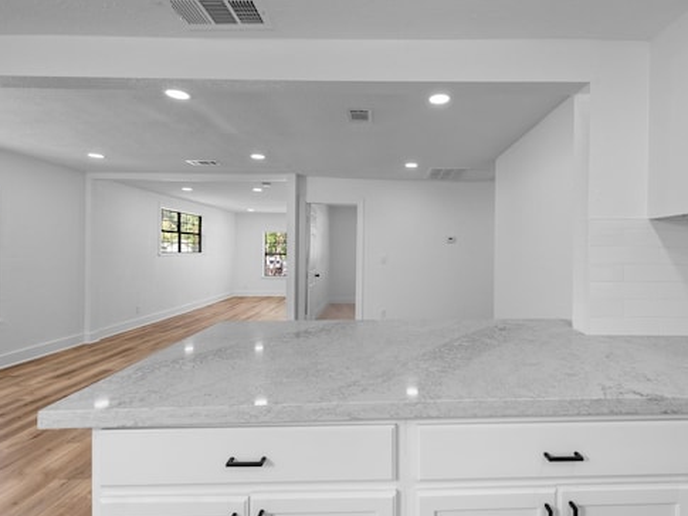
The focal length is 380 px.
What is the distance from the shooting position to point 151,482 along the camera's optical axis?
1.01m

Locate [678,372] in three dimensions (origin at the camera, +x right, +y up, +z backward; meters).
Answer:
(1.03, -0.35, -1.07)

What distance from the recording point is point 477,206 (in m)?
5.58

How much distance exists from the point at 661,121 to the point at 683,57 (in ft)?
0.78

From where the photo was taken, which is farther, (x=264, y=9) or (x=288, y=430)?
(x=264, y=9)

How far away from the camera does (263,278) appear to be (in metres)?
11.1

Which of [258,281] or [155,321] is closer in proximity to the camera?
[155,321]

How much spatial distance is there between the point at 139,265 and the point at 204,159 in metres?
3.13

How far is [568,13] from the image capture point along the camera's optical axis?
142cm

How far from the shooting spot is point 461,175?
16.5 ft

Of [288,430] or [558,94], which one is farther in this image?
[558,94]

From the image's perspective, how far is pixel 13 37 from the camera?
6.07ft

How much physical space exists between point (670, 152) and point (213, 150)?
3927 millimetres

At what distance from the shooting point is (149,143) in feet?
13.1

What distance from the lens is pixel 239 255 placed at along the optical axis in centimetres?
1107

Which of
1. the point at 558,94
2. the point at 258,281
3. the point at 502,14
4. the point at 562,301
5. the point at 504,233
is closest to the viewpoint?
the point at 502,14

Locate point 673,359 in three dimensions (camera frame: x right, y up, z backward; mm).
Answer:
(1128, -347, -1190)

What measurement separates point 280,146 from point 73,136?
1.86 m

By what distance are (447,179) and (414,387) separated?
4824mm

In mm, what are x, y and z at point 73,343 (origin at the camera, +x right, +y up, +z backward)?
(-3535, -1132, -5539)

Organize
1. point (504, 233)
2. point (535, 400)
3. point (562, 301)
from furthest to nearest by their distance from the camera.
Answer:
point (504, 233), point (562, 301), point (535, 400)

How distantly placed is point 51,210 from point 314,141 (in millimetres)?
3608

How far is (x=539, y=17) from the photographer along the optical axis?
146 cm
